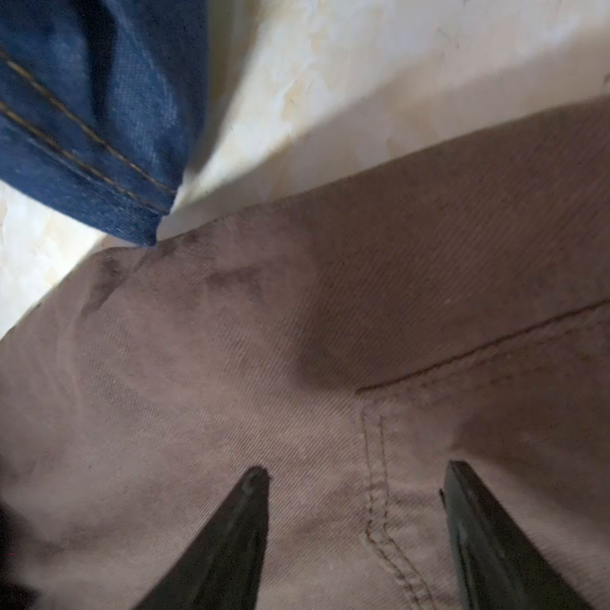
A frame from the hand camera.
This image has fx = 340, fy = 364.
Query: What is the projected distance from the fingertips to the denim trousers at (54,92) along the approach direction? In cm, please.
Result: 2.3 cm
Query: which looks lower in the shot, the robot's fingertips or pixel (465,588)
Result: pixel (465,588)
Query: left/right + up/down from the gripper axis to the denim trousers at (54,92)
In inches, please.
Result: left 2.6 in / up 3.7 in
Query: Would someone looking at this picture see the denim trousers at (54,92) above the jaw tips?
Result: yes
